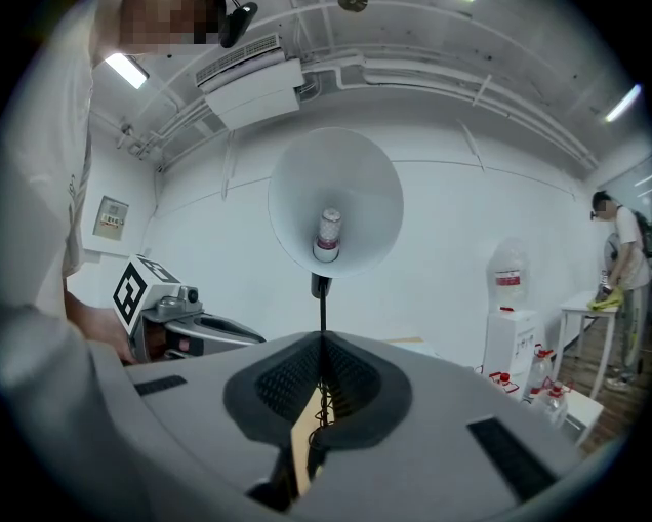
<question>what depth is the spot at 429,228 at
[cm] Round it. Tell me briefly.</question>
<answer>The range from the camera to the spot at 429,228 is 101 centimeters.</answer>
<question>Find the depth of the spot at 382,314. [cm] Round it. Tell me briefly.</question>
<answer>Along the camera's viewing axis, the spot at 382,314 is 100 centimeters out.</answer>
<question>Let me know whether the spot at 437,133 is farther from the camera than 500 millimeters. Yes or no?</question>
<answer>yes</answer>
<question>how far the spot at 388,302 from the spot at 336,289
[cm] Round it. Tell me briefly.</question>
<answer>The real-world distance between the spot at 388,302 and the spot at 336,289 is approximately 37 centimeters.</answer>
